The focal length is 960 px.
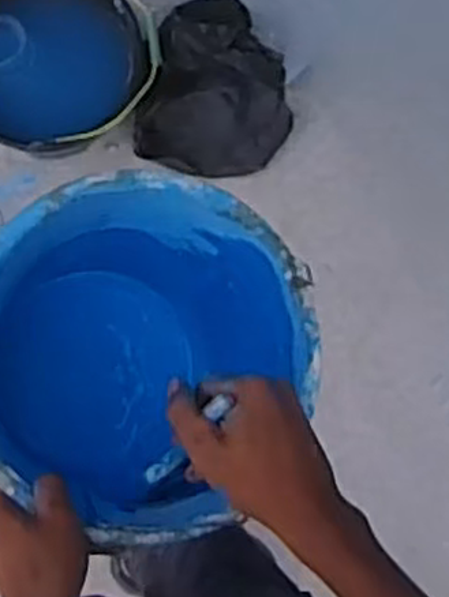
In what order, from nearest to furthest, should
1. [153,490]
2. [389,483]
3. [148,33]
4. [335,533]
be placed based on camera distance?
[335,533], [153,490], [148,33], [389,483]

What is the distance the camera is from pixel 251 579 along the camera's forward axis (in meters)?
0.888

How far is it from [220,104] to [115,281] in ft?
2.480

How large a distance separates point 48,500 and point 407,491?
102.2 cm

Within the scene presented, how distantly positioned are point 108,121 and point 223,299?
0.705 metres

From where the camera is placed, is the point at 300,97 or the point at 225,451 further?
the point at 300,97

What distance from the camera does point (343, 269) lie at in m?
1.548

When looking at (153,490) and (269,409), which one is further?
(153,490)

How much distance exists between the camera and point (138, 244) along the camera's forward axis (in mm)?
767

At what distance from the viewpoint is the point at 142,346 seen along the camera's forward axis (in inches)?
31.42

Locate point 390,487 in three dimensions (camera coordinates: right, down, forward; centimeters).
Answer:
(26.1, 29.8, 151.8)

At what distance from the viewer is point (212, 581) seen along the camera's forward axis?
0.899 metres

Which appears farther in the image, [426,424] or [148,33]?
[426,424]

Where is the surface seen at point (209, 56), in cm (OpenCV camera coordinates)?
(-2.4, -35.7, 145.6)

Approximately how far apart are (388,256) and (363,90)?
0.890 ft

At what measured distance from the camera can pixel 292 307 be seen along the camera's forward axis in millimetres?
694

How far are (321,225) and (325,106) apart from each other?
0.195 m

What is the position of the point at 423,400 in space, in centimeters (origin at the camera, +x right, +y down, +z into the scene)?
(31.3, 16.2, 154.0)

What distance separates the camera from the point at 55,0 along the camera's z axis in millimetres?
1394

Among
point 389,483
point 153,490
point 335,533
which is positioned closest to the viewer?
point 335,533

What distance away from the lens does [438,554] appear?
59.41 inches

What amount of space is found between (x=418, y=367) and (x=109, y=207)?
0.978m

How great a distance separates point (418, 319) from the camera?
1.556 metres
